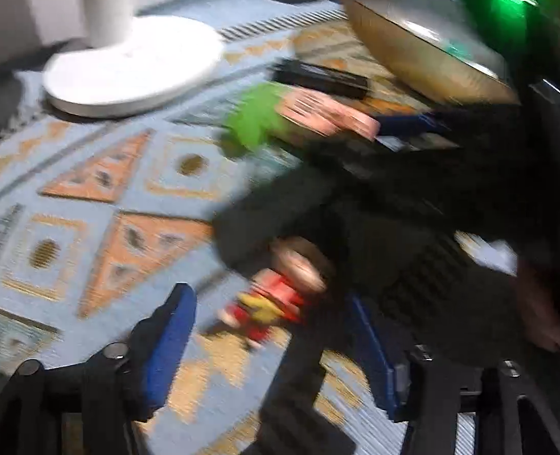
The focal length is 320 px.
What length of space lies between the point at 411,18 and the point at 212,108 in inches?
12.98

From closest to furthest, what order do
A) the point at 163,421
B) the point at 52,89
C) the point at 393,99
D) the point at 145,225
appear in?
the point at 163,421 → the point at 145,225 → the point at 52,89 → the point at 393,99

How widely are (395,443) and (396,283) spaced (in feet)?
0.269

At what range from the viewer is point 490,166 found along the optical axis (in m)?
0.092

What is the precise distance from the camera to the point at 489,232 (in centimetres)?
9.0

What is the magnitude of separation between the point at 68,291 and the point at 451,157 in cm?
18.0

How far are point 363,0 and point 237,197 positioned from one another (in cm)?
30.2

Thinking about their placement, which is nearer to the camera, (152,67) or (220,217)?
(220,217)

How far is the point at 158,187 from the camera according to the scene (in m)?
0.165

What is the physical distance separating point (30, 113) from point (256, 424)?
0.871 feet

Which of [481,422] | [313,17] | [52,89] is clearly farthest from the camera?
[313,17]

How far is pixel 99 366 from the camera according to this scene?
0.066m

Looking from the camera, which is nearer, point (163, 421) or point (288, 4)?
point (163, 421)

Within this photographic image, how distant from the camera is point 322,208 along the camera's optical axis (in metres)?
0.174

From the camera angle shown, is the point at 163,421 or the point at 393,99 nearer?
the point at 163,421

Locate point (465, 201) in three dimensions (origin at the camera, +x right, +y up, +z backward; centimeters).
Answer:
(6.1, 0.8, -9.1)

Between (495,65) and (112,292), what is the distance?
0.473m

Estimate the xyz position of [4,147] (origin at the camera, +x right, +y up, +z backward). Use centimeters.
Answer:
(-20.4, 5.6, -16.1)

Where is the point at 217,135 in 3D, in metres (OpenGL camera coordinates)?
(-0.040, 0.058, -0.192)

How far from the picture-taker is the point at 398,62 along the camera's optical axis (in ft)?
0.694

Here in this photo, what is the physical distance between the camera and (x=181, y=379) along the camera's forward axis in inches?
4.59

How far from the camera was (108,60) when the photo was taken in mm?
200

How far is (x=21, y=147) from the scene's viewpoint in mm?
164
